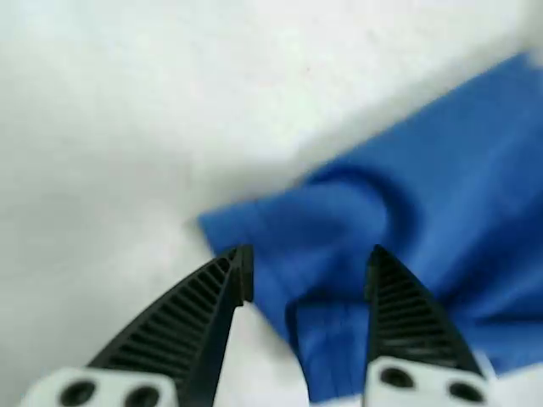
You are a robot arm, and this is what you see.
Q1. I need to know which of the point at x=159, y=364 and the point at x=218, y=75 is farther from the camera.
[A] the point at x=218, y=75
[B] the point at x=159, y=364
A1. A

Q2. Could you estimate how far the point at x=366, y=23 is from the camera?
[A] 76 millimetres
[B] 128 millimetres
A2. B

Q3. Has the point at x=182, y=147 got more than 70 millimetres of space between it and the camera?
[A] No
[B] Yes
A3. B

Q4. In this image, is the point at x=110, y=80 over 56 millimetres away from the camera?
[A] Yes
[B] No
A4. A

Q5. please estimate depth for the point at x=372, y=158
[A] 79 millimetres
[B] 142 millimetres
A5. B

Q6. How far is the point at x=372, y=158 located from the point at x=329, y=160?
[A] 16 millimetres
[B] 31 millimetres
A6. A

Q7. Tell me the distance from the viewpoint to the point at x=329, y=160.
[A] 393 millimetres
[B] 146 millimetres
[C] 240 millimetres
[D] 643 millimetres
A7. B

